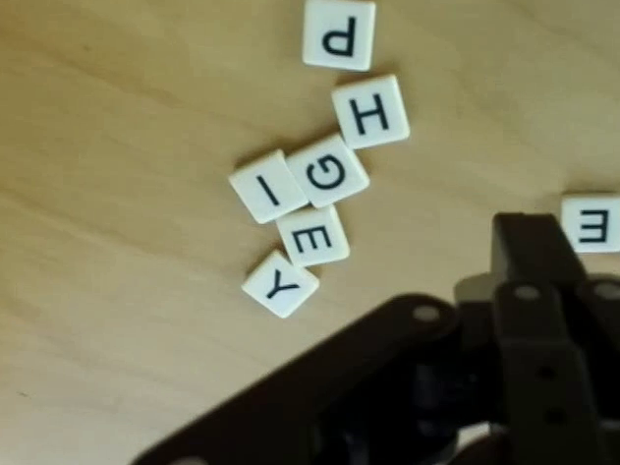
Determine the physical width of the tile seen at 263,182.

0.7 in.

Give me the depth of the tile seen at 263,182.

8.4 in.

